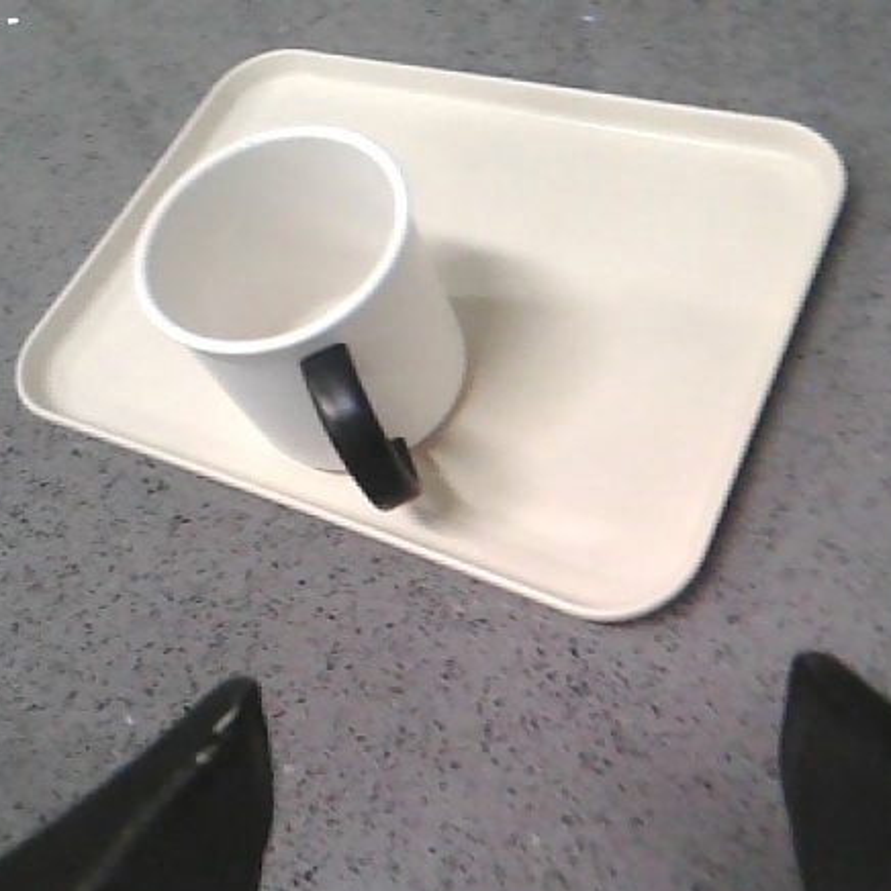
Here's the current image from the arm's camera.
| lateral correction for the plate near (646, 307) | Right |
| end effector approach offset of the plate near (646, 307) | 29 cm |
